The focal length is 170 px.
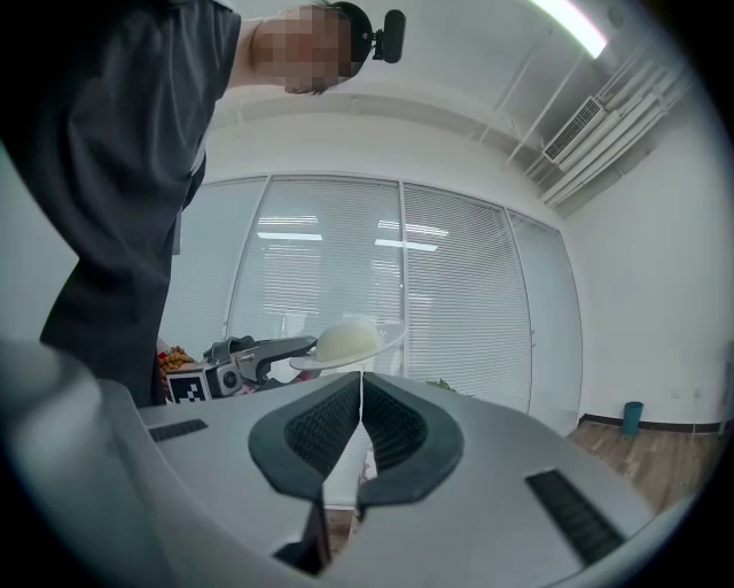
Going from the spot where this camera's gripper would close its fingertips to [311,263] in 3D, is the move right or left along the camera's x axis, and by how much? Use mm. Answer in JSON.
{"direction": "left", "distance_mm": 342}

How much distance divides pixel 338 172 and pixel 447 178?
0.961m

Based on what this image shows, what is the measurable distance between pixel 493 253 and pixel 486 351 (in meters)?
0.779

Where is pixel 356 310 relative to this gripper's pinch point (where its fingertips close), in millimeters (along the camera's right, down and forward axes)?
(-55, 57, 899)

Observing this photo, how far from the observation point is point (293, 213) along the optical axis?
1148 mm

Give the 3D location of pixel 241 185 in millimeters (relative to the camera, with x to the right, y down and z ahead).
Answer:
(-1105, -938, 1194)

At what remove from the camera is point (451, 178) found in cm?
132.6

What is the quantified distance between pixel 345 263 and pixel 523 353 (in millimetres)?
1476

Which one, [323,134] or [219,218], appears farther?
[323,134]

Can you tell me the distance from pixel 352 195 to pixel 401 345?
1.118 meters

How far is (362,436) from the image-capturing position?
79.7 cm

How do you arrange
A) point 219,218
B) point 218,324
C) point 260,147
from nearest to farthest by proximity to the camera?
1. point 218,324
2. point 219,218
3. point 260,147

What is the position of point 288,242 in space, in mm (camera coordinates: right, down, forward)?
(-524, -327, 1083)

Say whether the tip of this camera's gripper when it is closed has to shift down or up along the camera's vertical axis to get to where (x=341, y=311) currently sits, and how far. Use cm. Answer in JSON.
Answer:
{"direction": "down", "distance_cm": 6.3}

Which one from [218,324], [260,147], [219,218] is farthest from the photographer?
[260,147]

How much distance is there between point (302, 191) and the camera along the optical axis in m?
1.208

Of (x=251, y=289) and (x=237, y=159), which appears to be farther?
(x=237, y=159)

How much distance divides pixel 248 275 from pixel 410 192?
4.463 feet

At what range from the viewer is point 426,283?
1.092 m

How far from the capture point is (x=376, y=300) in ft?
3.384

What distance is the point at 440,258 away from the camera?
1148 millimetres

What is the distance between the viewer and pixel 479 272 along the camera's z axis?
115.0cm

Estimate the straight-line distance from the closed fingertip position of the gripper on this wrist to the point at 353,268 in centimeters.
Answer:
98.9

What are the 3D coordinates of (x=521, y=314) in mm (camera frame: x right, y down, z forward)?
(1214, 176, 1095)

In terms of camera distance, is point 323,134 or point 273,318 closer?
point 273,318

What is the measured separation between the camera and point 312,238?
1105 millimetres

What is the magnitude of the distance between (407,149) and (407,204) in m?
0.718
